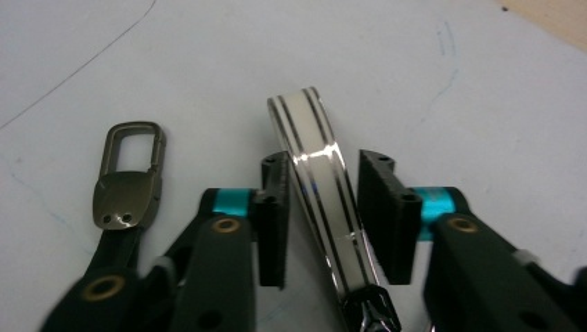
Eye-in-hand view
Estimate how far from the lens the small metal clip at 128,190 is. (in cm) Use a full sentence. The small metal clip at 128,190 is at a depth of 10.3 cm.
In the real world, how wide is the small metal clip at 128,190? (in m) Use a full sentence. The span of the small metal clip at 128,190 from edge to edge is 0.022 m.
